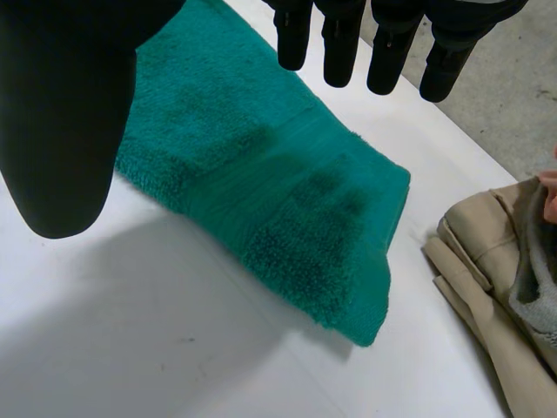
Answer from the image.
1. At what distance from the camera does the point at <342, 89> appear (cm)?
38.3
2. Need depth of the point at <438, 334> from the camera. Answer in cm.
20.8
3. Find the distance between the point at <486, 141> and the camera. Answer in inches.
21.7
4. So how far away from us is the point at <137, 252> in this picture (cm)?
14.6
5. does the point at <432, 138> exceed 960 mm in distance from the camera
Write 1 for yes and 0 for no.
0
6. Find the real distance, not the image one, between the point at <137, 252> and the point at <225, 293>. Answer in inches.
1.7
